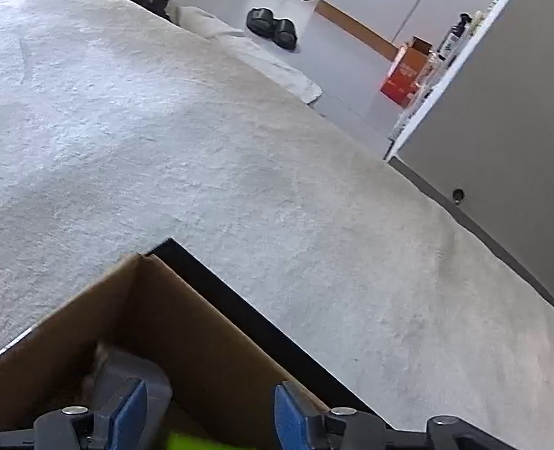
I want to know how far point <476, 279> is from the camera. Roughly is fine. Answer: 56 cm
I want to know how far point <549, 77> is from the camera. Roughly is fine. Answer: 120 cm
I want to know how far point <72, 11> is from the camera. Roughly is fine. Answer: 57 cm
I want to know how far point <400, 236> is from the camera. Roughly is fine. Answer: 54 cm
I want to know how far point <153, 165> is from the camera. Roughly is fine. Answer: 43 cm
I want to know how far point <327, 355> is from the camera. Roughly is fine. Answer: 38 cm
